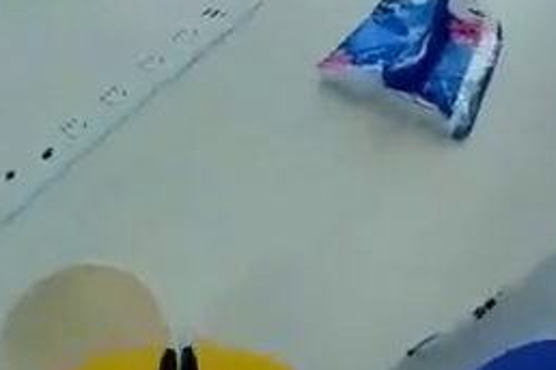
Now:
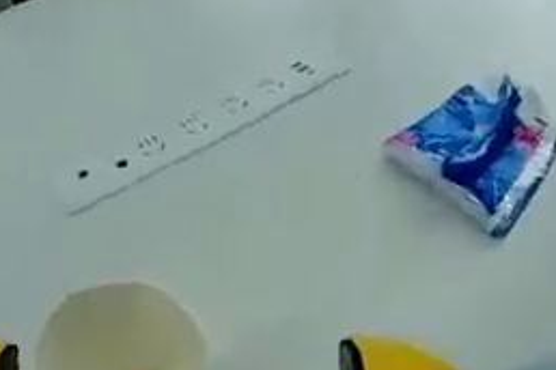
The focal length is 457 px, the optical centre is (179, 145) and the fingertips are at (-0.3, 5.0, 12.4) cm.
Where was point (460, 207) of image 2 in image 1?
[413, 114]
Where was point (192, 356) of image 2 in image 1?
[149, 329]
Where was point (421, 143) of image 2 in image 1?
[355, 58]
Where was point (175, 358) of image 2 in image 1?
[127, 335]
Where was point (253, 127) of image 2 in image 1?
[175, 83]
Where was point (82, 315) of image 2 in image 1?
[30, 315]
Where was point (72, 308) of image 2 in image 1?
[20, 311]
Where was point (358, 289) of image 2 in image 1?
[321, 224]
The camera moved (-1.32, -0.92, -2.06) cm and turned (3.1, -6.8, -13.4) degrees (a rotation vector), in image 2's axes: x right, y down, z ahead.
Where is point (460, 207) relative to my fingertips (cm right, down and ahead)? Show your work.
Same point in image 1: (413, 114)
Lens distortion: too large to triangulate
Estimated depth: about 25.2 cm
Right of the camera: about 18.1 cm
Down from the camera: about 4.0 cm
From the fingertips = (right, down, depth) - fingertips = (18.1, 4.0, 25.2) - (-0.3, 5.0, 12.4) = (18.4, -1.0, 12.8) cm
Between the fingers? no
